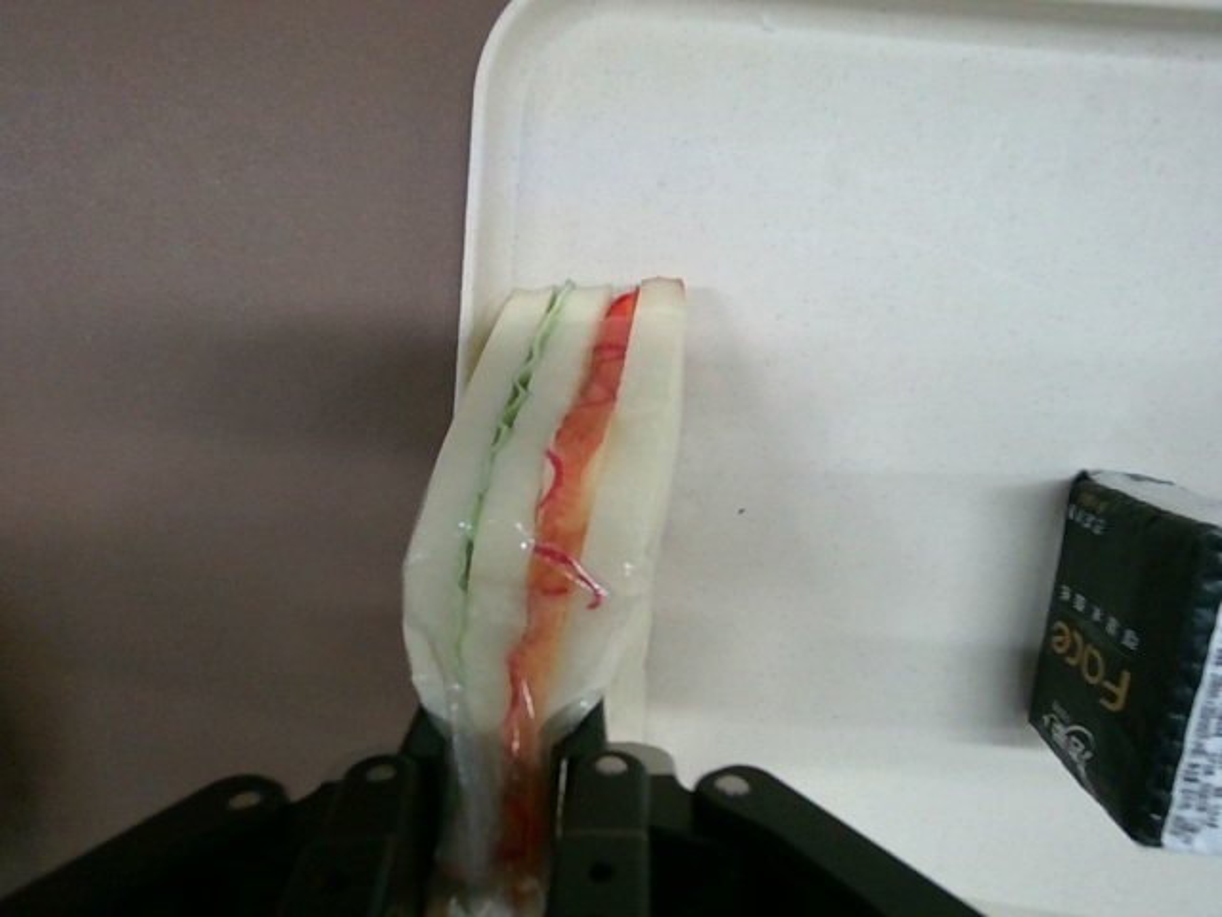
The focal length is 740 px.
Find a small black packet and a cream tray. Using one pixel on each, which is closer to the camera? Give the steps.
Small black packet: pixel (1131, 652), depth ≈ 16.5 cm
Cream tray: pixel (898, 249), depth ≈ 19.6 cm
Compare the depths: 16.5 < 19.6
Answer: small black packet
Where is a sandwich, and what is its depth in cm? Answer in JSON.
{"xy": [543, 556], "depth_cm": 12.9}
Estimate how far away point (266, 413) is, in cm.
22.3
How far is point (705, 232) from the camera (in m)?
0.20
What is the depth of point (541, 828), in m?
0.12
